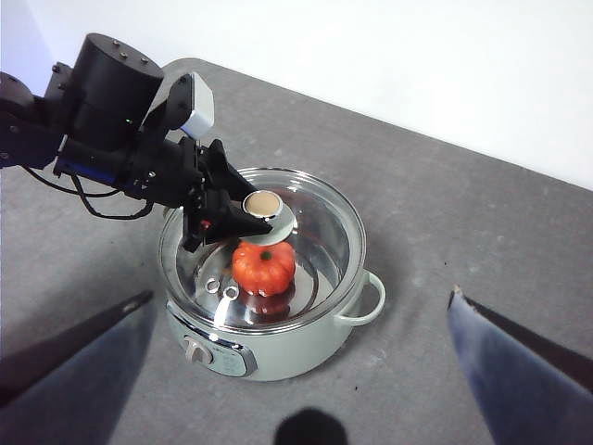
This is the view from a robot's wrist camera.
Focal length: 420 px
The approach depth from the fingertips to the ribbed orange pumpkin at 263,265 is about 341 millimeters.
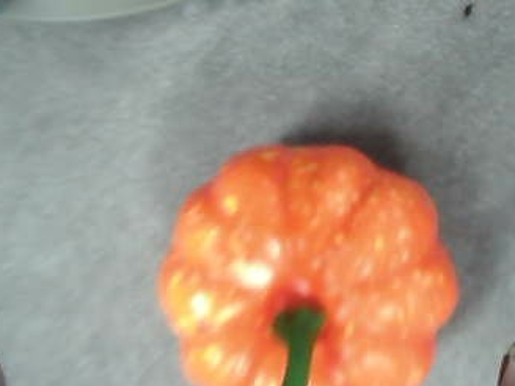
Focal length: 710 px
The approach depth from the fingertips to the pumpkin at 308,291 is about 49 millimeters.
